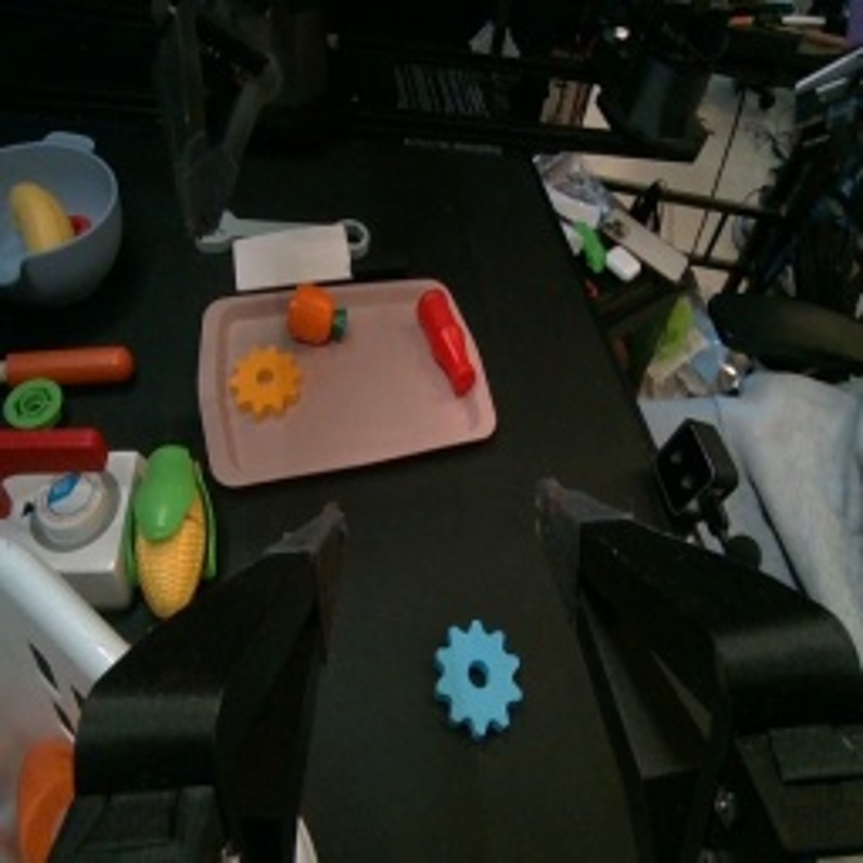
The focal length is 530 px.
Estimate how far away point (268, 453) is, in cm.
39.5
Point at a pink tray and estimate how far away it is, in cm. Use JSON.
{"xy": [372, 423], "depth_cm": 42.3}
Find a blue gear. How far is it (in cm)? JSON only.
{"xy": [477, 679], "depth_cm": 32.9}
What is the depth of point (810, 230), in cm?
161.1
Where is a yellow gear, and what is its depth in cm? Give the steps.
Pixel: (264, 382)
Edge pixels: (234, 367), (295, 397)
Size in the image = sqrt((295 - 234)^2 + (397 - 367)^2) = 68 px
Real size ≈ 5.4 cm
Distance = focal length * real size / size in the image = 530 * 5.4 / 68 = 42.1 cm
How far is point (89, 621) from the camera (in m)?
0.204
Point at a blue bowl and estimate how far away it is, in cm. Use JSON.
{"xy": [85, 264], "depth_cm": 41.8}
